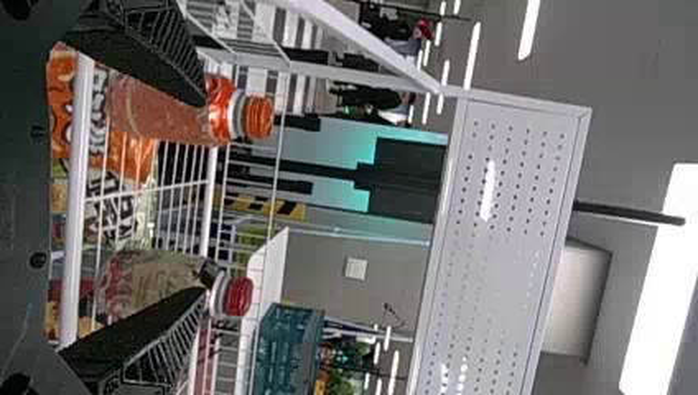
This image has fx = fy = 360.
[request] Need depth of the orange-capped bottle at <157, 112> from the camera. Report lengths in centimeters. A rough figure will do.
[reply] 30 cm
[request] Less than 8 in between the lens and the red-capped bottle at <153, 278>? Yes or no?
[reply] no
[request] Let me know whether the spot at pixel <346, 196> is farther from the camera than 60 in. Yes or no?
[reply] yes
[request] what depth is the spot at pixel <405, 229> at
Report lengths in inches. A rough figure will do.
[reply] 88 in
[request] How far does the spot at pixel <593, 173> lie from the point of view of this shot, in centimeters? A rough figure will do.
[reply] 255 cm
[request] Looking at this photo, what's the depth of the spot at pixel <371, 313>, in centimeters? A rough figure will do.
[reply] 227 cm
